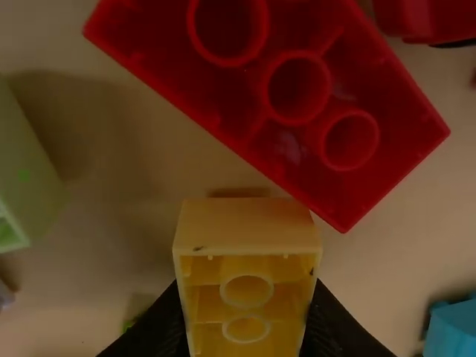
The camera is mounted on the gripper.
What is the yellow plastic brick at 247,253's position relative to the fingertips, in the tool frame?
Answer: right by 0.000 m, up by 0.031 m, back by 0.020 m
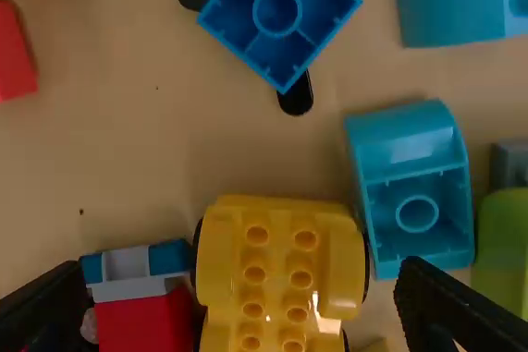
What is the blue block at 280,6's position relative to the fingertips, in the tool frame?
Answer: right by 0.011 m, up by 0.064 m, forward by 0.037 m
